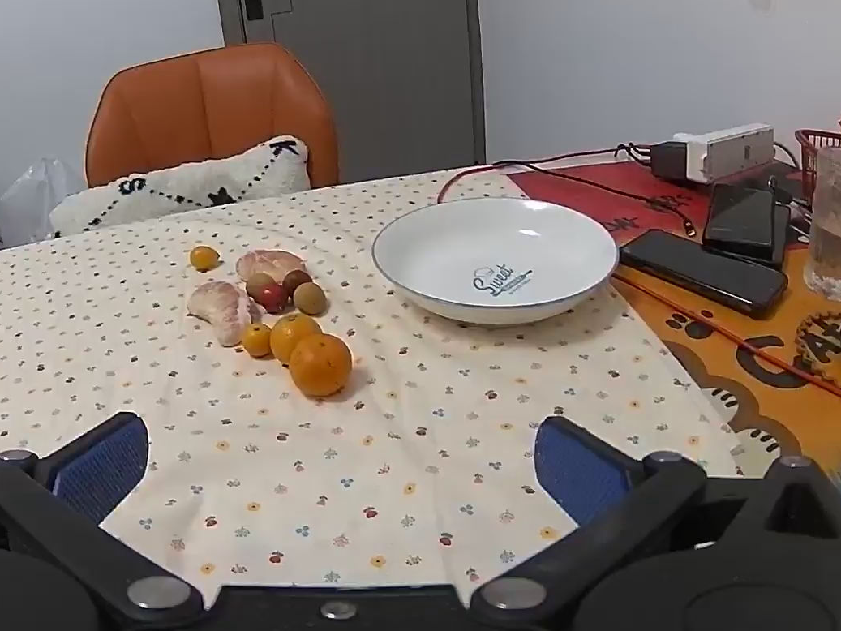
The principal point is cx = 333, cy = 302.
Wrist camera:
Operator: Using a camera-centered coordinate system with x right, y down, z forward, where is the phone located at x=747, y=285, in centimeters?
Robot: (35.0, 1.0, 43.4)
